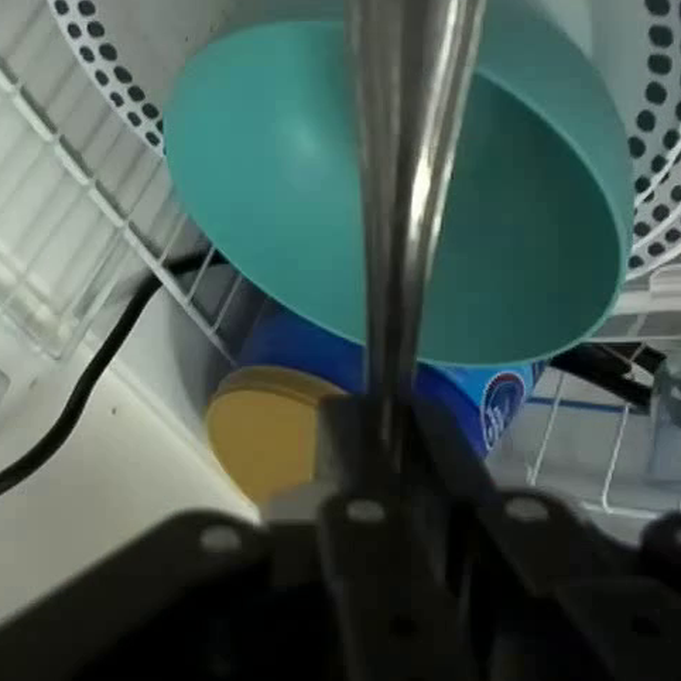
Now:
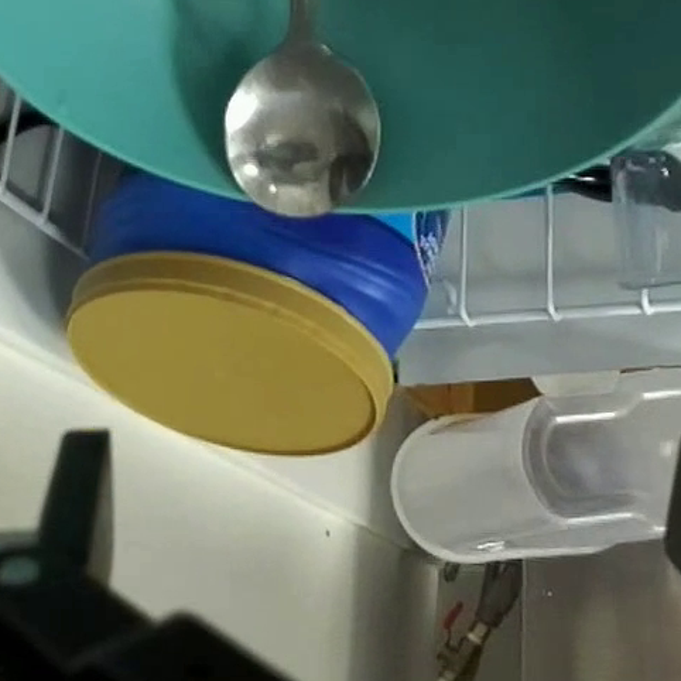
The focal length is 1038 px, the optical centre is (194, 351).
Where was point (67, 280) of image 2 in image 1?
[217, 376]
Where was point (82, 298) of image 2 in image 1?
[225, 389]
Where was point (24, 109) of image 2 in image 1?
[215, 250]
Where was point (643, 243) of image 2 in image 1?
out of view
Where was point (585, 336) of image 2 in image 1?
[632, 534]
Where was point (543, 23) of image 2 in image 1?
[537, 257]
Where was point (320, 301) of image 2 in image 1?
hidden
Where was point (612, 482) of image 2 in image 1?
hidden
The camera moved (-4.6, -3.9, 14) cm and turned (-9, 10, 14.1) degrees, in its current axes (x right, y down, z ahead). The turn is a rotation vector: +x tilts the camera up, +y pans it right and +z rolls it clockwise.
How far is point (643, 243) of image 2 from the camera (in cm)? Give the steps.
In image 1: out of view, so can't triangulate
Depth: about 51.7 cm
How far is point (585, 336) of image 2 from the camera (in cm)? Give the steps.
In image 1: (632, 534)
Lens distortion: small
Corrected for the turn = (632, 534) rotated by (9, -10, -14.1) degrees = (440, 281)
Parallax in x = 440 - 585 = -145 px
Pixels from centre = 440 - 194 = 246 px
Depth = (focal length * move right - pixels from centre * move ahead) / parallax = (1038 * (-4.6) - 246 * 14) / (-145) = (-4774.8 - 3444) / (-145) = -8218.8 / (-145) = 56.7 cm
